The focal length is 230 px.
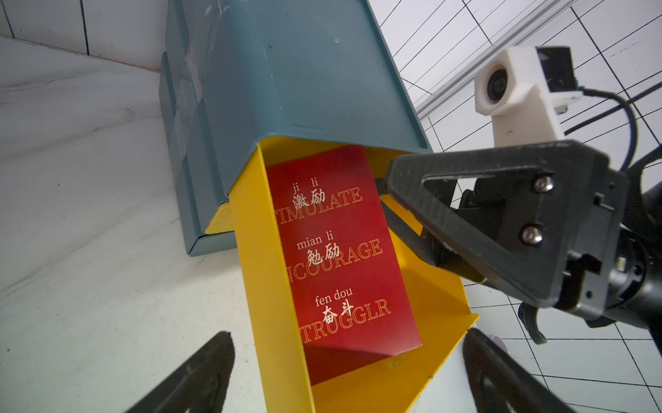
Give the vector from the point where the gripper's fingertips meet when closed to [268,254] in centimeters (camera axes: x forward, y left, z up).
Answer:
(2.1, 3.6, 2.8)

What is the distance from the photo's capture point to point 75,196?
220 millimetres

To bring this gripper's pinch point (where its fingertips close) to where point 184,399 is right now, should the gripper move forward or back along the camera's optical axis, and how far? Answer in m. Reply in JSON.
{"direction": "back", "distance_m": 0.028}

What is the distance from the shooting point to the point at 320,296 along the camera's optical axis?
0.139 m

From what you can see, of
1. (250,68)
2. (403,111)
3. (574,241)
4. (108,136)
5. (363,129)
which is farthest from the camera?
(108,136)

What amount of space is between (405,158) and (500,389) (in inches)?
3.25

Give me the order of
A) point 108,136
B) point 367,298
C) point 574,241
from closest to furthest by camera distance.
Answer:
point 574,241 < point 367,298 < point 108,136

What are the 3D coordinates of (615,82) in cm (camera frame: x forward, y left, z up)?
(43.4, -51.6, 22.0)

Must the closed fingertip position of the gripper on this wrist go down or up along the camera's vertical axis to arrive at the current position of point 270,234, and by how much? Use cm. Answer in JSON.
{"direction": "up", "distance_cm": 3.8}

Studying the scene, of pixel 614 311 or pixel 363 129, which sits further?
pixel 363 129

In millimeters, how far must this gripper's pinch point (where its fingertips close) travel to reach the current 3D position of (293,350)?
27

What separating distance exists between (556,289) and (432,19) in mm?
479

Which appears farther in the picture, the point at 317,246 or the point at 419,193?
the point at 317,246

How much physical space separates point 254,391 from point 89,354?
0.152m

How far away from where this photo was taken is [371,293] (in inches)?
5.64

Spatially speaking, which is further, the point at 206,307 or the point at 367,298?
the point at 206,307

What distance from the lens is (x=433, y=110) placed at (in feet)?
2.186

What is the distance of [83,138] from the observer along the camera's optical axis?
239 mm

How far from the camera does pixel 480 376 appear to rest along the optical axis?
0.266 feet

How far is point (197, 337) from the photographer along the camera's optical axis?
0.241 metres

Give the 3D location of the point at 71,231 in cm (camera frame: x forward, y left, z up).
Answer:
(21.1, 24.6, -2.1)

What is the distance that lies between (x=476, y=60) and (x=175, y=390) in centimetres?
72.5

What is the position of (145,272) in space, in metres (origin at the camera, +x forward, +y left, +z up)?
(0.233, 0.197, -0.062)

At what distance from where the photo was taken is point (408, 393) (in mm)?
136

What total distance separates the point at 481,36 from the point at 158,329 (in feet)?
2.350

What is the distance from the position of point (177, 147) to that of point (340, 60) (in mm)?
192

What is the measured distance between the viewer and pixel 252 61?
0.398ft
